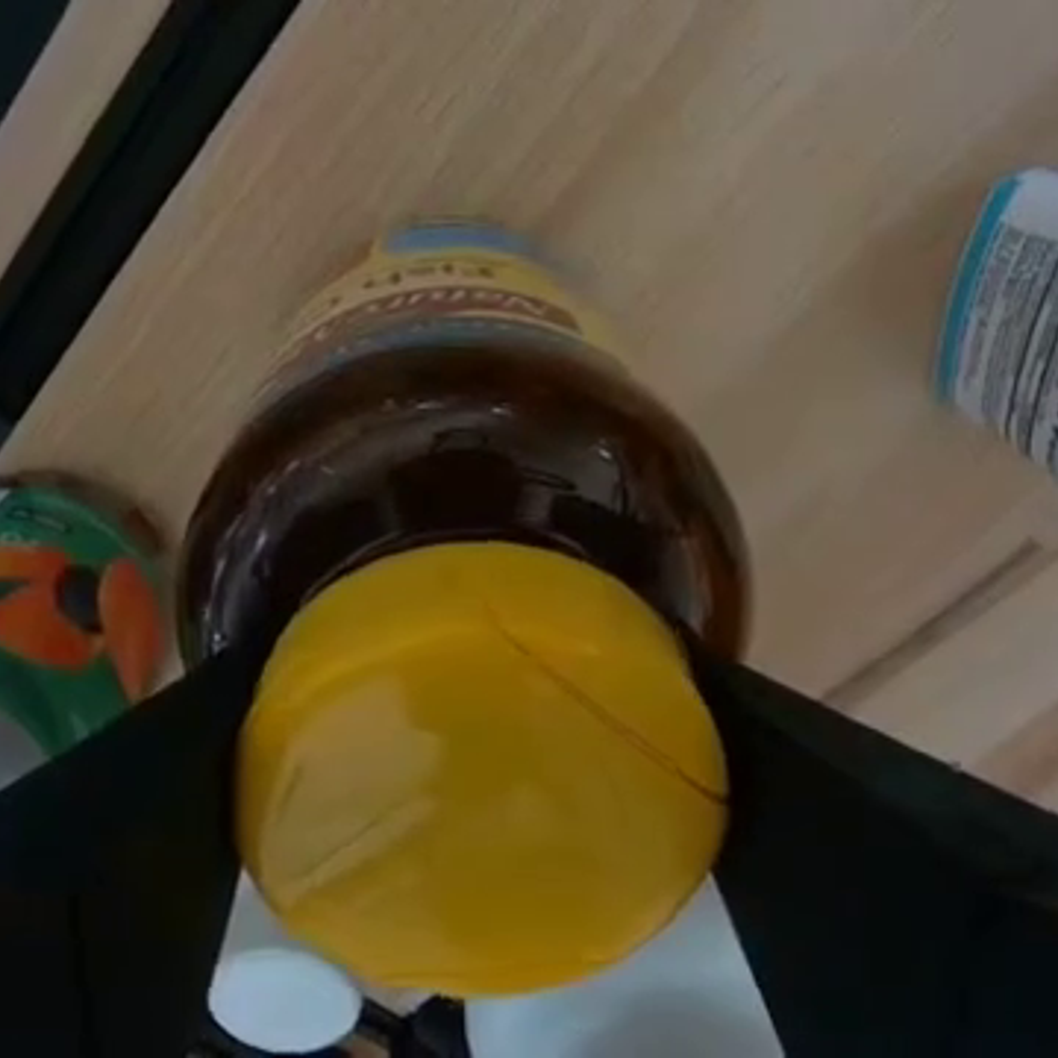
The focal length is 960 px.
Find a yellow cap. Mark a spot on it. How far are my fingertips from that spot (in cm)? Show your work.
Where the fingertips would meet: pixel (488, 704), depth ≈ 11.0 cm
Yellow cap: pixel (483, 768), depth ≈ 8.3 cm
Forward = object depth − fingertip depth = 8.3 − 11.0 = -2.7 cm
Right of the fingertips ≈ -0.3 cm
Down from the fingertips ≈ 0.1 cm
Total distance = √(forward² + right² + down²) = √((-2.7)² + (-0.3)² + 0.1²) = 2.7 cm
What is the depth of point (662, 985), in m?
0.143
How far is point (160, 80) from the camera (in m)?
0.204
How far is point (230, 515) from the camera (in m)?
0.111
